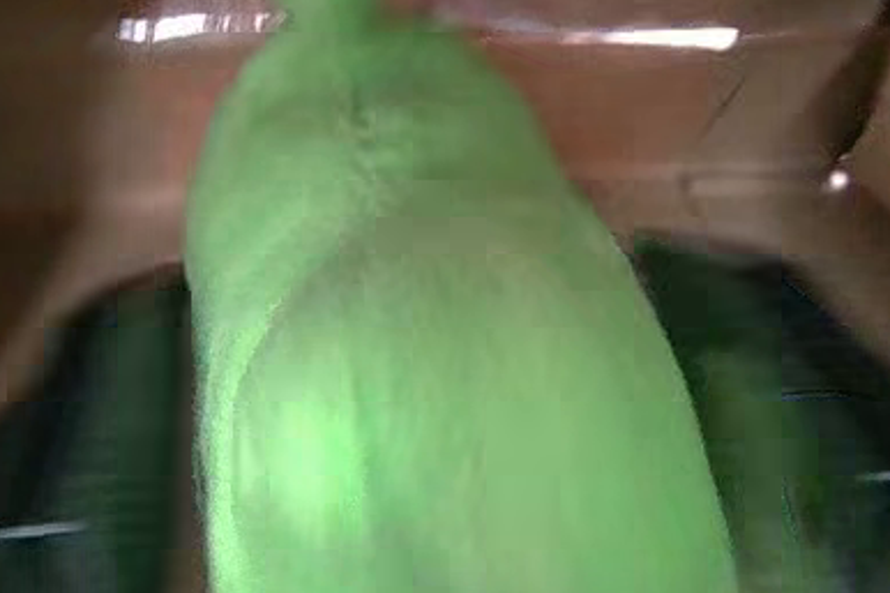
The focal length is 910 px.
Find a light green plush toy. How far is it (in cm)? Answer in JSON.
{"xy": [459, 483], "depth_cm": 6.6}
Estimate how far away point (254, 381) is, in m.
0.075
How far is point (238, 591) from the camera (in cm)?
7.1
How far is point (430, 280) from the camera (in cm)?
7.6
